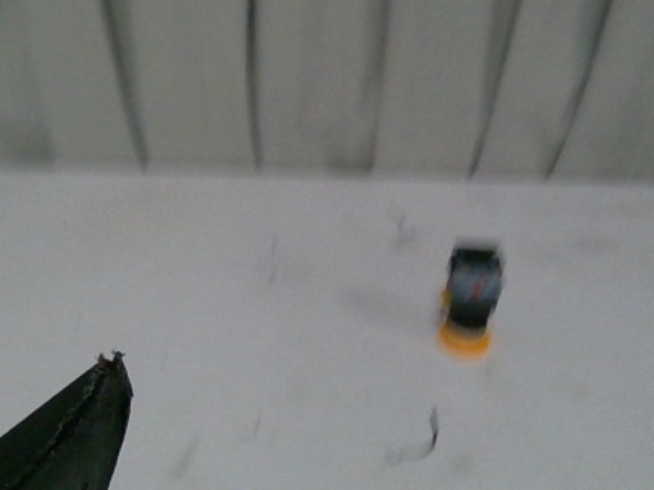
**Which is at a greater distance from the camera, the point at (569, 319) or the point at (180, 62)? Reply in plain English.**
Seen from the camera, of the point at (569, 319) and the point at (180, 62) the further one is the point at (180, 62).

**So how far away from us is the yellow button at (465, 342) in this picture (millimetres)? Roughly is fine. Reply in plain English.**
In this image, the depth of the yellow button at (465, 342) is roughly 470 millimeters.

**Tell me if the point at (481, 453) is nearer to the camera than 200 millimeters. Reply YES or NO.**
NO.

